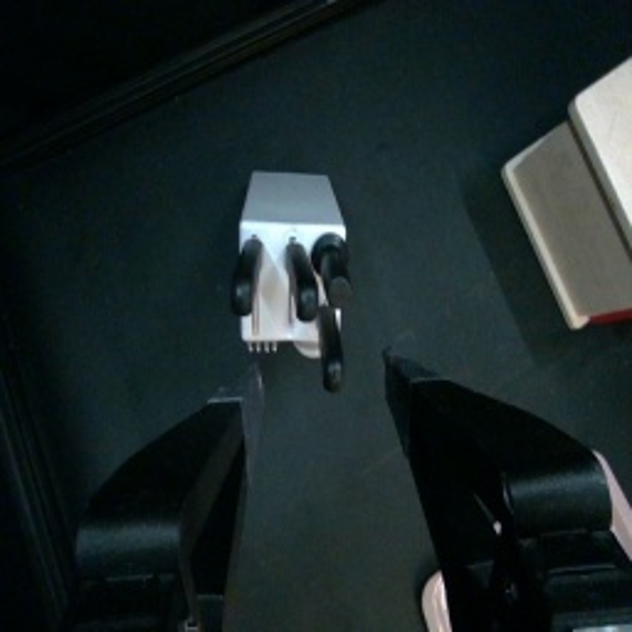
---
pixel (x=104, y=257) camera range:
0.385 m
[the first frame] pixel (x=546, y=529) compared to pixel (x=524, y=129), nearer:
pixel (x=546, y=529)
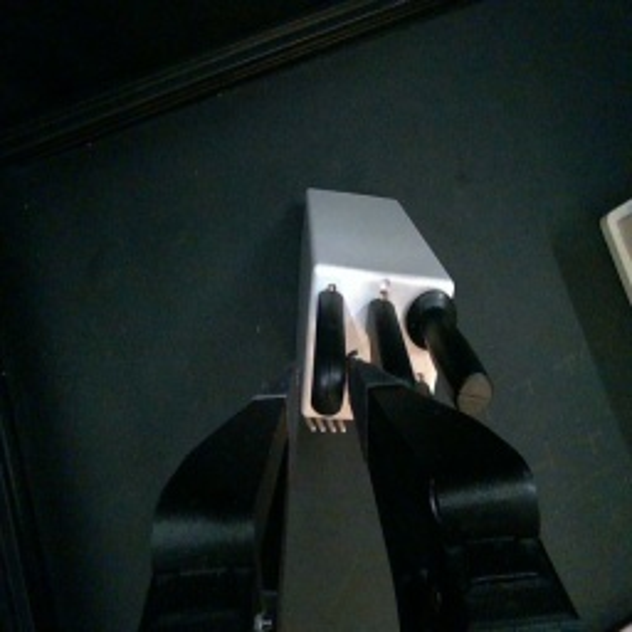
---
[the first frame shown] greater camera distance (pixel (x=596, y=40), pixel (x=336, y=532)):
pixel (x=596, y=40)
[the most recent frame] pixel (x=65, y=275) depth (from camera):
0.316 m
